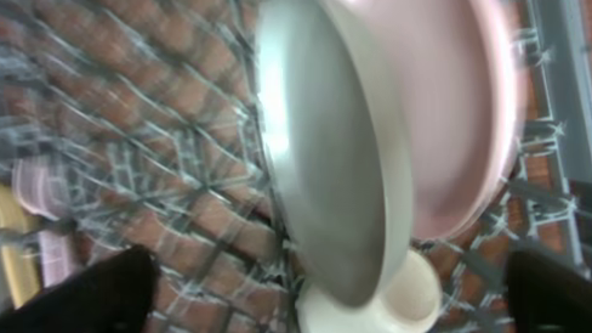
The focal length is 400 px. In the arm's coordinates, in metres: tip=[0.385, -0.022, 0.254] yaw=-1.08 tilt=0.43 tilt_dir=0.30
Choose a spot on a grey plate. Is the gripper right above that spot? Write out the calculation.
Grey plate: pixel (331, 118)
Where the gripper would land: (308, 171)
Offset right in the image ~ 0.013 m
Offset up in the image ~ 0.036 m
Image right, in the arm's axes = (cos(yaw), sin(yaw)) = (cos(-1.08), sin(-1.08)) = (0.471, -0.882)
Image up, in the arm's axes = (-sin(yaw), cos(yaw)) = (0.882, 0.471)
Move = offset right * image right + offset up * image up = 0.013 * (0.471, -0.882) + 0.036 * (0.882, 0.471) = (0.038, 0.005) m
Target = tip + move = (0.385, -0.022) + (0.038, 0.005) = (0.423, -0.017) m
Length of the move = sqrt(0.038**2 + 0.005**2) = 0.038 m
Lined up (within 0.02 m)? 0.038 >= 0.02, so no
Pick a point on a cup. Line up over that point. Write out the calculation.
Cup: pixel (397, 317)
Where the gripper would land: (308, 171)
Offset right in the image ~ 0.055 m
Offset up in the image ~ -0.088 m
Image right, in the arm's axes = (cos(yaw), sin(yaw)) = (cos(-1.08), sin(-1.08)) = (0.471, -0.882)
Image up, in the arm's axes = (-sin(yaw), cos(yaw)) = (0.882, 0.471)
Move = offset right * image right + offset up * image up = 0.055 * (0.471, -0.882) + (-0.088) * (0.882, 0.471) = (-0.052, -0.090) m
Target = tip + move = (0.385, -0.022) + (-0.052, -0.090) = (0.333, -0.112) m
Length of the move = sqrt((-0.052)**2 + (-0.090)**2) = 0.104 m
Already lined up (within 0.02 m)? 0.104 >= 0.02, so no
